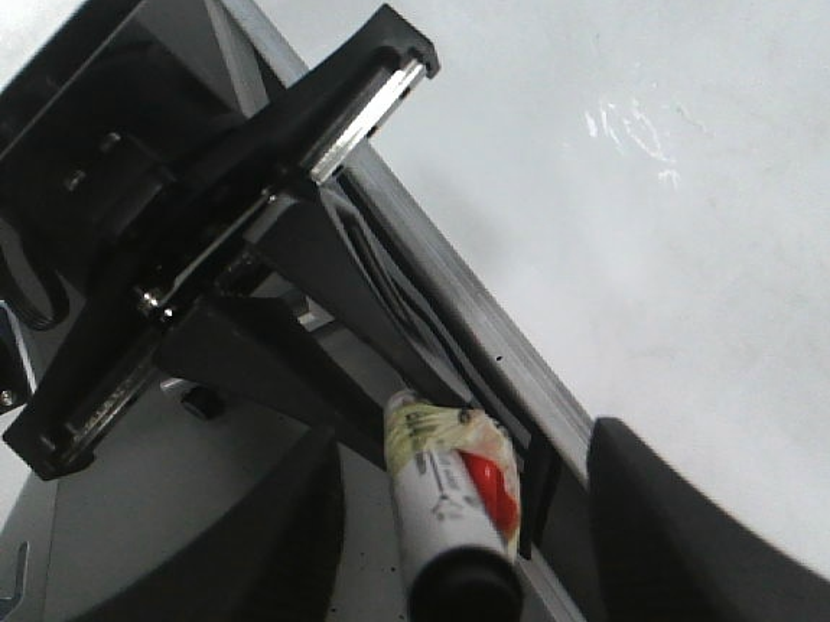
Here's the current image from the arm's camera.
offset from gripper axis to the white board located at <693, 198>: 8.7 cm right, 0.7 cm up
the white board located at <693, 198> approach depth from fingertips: 16.1 cm
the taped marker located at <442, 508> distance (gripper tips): 1.6 cm
